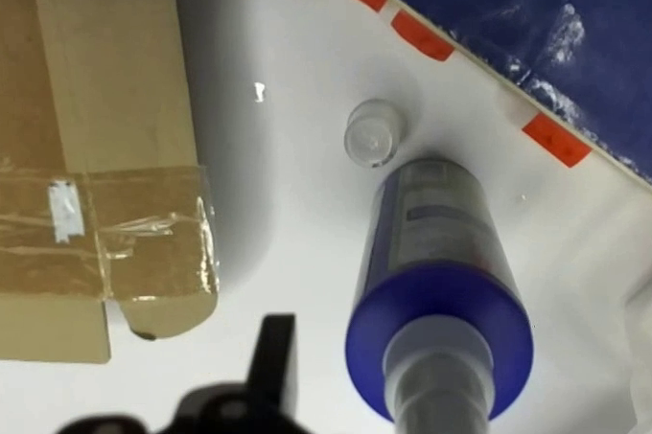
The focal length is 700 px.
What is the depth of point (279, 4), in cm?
28.9
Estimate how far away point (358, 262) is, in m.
0.33
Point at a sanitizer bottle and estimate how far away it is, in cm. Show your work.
Pixel: (437, 332)
Endpoints: (354, 310), (532, 349)
Apparent size = √((532 - 354)² + (349 - 310)²) = 182 px
Actual size ≈ 4.9 cm
Depth = focal length · actual size / apparent size = 700 · 4.9 / 182 = 18.8 cm
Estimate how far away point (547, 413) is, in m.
0.35
